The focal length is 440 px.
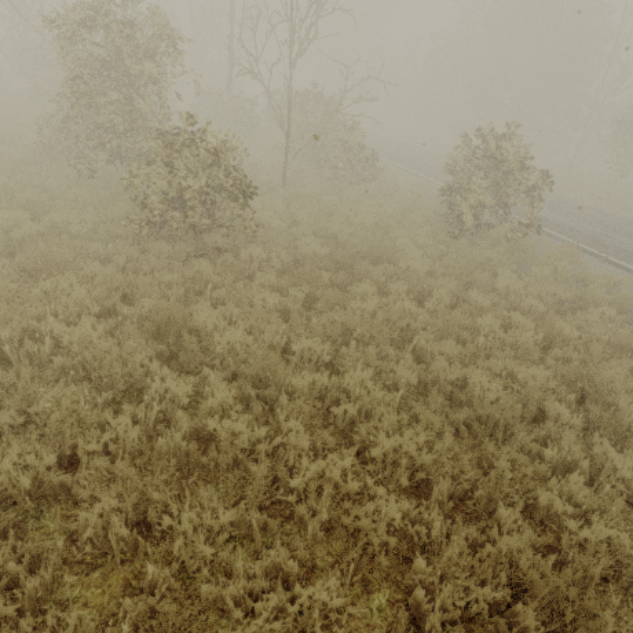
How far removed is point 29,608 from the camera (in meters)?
3.47

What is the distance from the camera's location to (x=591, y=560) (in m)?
4.15

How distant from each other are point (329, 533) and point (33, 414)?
3226 millimetres

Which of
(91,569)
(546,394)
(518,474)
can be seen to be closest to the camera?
(91,569)

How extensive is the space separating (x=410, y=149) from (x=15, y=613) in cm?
2954

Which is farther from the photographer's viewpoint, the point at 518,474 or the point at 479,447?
the point at 479,447

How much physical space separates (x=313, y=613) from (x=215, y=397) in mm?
2364

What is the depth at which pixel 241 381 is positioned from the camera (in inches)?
226

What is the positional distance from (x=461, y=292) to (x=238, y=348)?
505 cm

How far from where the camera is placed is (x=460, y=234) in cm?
1247

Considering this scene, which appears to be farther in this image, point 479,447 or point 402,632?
point 479,447

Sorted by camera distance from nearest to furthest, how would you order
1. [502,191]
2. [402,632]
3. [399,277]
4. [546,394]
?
[402,632] → [546,394] → [399,277] → [502,191]

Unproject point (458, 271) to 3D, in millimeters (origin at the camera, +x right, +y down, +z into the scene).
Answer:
(3195, -1034, 9681)

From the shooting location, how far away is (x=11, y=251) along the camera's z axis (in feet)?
28.1

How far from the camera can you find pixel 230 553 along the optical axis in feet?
13.6

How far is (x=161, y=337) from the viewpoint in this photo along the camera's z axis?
20.6 ft

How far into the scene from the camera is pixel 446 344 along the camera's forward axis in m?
7.08

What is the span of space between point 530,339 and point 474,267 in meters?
2.99

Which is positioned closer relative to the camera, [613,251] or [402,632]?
[402,632]

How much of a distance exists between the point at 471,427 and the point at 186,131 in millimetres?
7212

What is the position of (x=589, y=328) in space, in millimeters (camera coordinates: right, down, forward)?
(5273, 195, 8357)

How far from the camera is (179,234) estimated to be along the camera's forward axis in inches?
363
